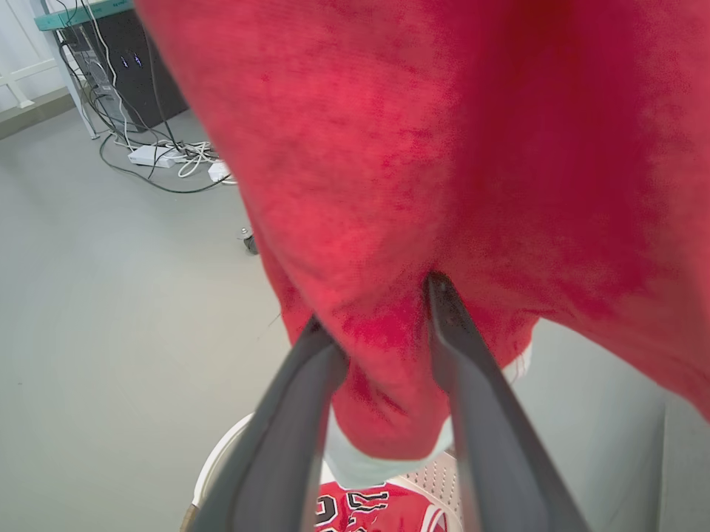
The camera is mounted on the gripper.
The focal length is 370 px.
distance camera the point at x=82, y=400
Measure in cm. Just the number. 69.2
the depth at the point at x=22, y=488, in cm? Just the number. 59.1
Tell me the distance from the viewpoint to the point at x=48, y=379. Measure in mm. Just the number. 746
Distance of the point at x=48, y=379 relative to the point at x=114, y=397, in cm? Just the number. 17.9
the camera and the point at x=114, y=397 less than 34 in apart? yes
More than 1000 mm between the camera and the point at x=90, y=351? no
